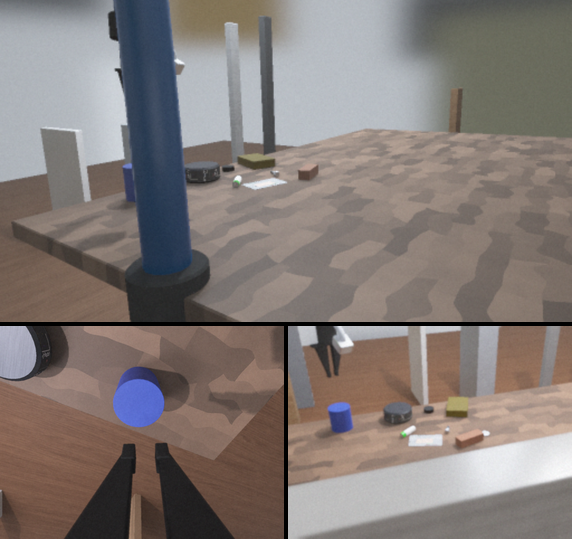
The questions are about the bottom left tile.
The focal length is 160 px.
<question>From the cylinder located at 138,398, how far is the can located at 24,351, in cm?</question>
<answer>13.9</answer>
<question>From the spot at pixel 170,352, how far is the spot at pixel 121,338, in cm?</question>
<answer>6.6</answer>
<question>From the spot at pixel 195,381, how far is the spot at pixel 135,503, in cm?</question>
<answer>146.2</answer>
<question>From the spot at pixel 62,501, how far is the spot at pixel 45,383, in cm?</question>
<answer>173.2</answer>
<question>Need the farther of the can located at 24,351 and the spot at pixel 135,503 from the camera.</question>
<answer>spot at pixel 135,503</answer>
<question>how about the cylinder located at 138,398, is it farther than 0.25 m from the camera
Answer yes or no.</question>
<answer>no</answer>
